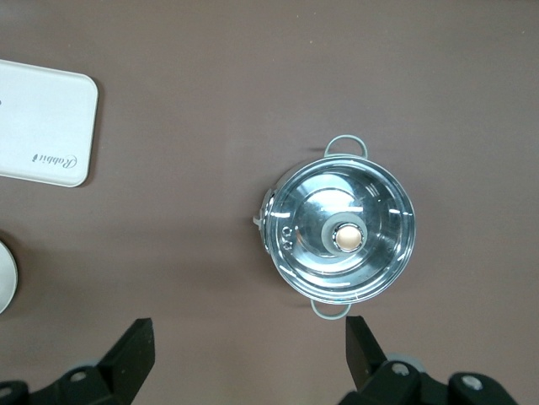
What distance lies between the pot seen at (335, 221) and the tips of the gripper?
(1) 150.7 centimeters
(2) 34.5 centimeters
(3) 16.5 centimeters
(4) 72.1 centimeters
(2) 34.5 centimeters

